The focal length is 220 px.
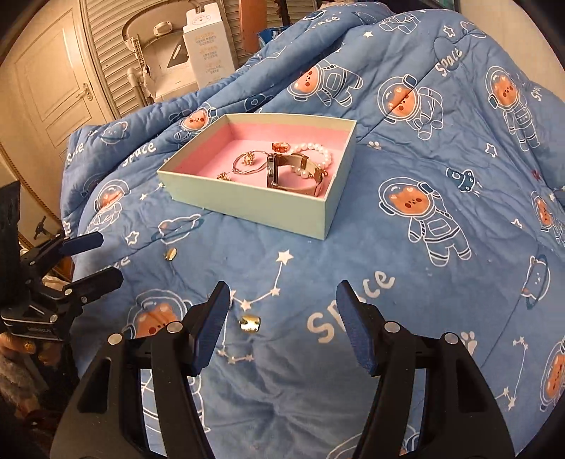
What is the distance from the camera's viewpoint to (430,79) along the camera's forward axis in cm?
20.1

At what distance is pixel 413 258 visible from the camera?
157mm

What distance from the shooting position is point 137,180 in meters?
0.283

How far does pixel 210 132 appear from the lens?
0.936 feet

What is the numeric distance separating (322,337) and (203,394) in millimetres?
94

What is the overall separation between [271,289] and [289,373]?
66mm

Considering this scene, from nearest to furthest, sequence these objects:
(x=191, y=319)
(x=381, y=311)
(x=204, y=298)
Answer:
(x=191, y=319) < (x=381, y=311) < (x=204, y=298)

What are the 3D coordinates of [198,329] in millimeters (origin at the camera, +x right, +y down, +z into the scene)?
(-33, 40, 74)

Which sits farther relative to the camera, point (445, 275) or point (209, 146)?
point (209, 146)

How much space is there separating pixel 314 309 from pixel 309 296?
11 millimetres

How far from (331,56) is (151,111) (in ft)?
1.037

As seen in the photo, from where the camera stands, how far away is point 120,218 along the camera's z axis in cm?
23.7

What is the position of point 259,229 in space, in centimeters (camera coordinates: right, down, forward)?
(-2.1, 0.2, 20.4)

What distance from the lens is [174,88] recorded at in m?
0.899

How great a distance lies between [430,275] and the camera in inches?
5.68

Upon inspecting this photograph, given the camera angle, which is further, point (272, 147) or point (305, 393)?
point (272, 147)

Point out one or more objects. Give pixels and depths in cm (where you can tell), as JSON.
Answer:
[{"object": "gold stud", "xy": [249, 323], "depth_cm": 14.8}, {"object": "box", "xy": [247, 204], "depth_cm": 19.4}, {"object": "panelled door", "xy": [53, 81]}]

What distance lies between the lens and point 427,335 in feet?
0.381
